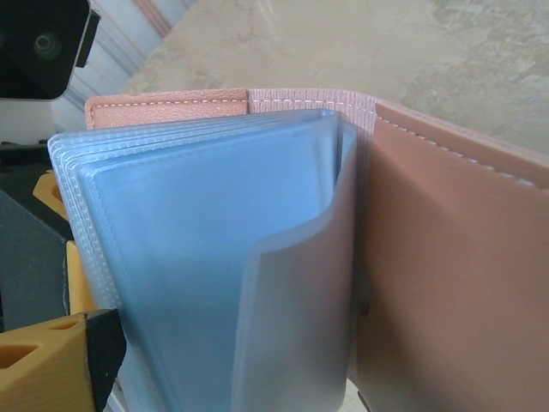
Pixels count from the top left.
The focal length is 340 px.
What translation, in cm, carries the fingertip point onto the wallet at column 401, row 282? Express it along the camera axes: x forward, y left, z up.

(-0.4, -3.4, 1.3)

